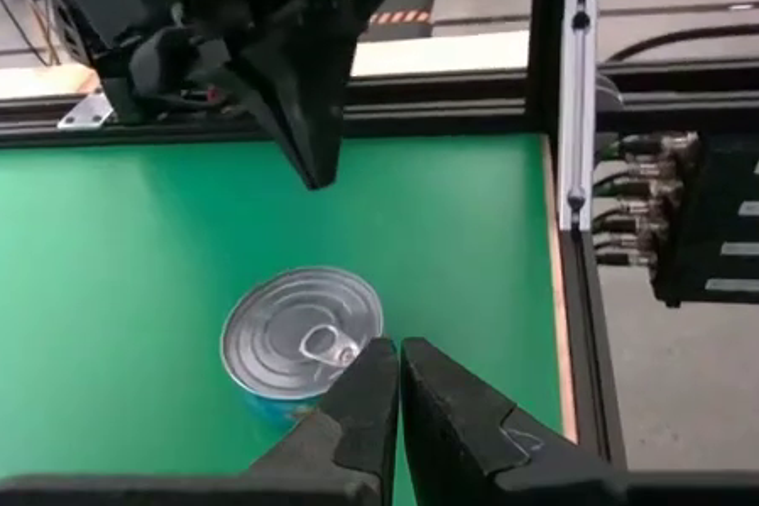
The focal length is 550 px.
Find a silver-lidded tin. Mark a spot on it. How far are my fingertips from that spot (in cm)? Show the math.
Where the fingertips would meet: at (398, 359), depth ≈ 11.0 cm
Silver-lidded tin: at (301, 327), depth ≈ 28.5 cm
Ahead = object depth - fingertip depth = 28.5 - 11.0 = 17.5 cm
Right of the fingertips ≈ -3.4 cm
Down from the fingertips ≈ 1.4 cm
Straight-line distance = sqrt(ahead^2 + right^2 + down^2) = sqrt(17.5^2 + (-3.4)^2 + 1.4^2) = 17.9 cm
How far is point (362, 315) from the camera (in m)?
0.281
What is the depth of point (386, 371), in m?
0.087
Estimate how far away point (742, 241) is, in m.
0.437
